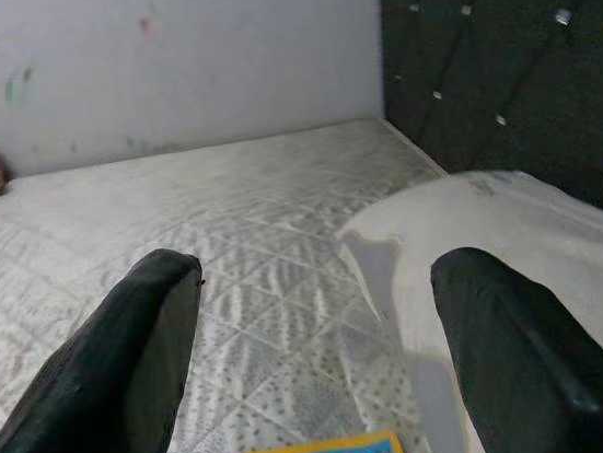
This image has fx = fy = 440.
- Which of pixel (254, 407) and pixel (256, 211) is at the front, depth-wise?
- Pixel (254, 407)
- Estimate the real-world distance between pixel (475, 18) and pixel (256, 211).
- 57.2 cm
- how far away is pixel (150, 210) from the camera in this shot
- 108.6 cm
- Need to know if pixel (232, 211) is further from the camera than pixel (422, 259).
- Yes
